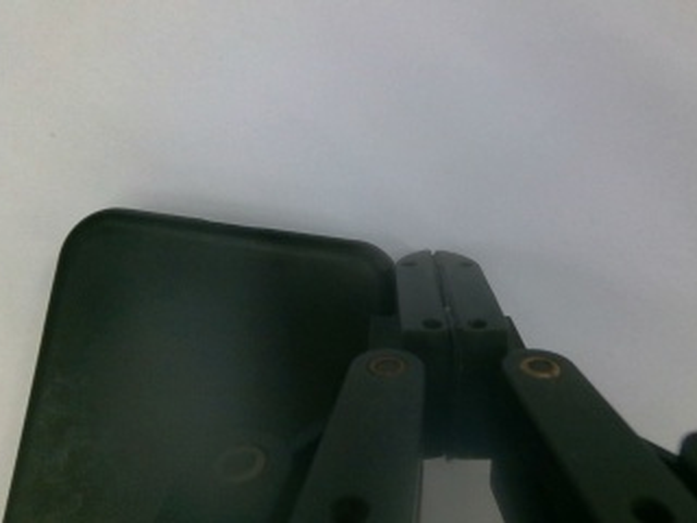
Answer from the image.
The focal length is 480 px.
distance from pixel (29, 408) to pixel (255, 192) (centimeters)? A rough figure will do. Close to 7 cm.
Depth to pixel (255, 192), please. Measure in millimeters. Roughly 118 mm from the viewpoint.
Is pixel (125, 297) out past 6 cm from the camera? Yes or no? yes
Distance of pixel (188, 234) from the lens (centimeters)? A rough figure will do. 10 cm from the camera.
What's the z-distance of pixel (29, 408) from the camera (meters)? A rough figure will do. Looks like 0.11 m.
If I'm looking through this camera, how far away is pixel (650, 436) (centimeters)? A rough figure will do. Around 10 cm.
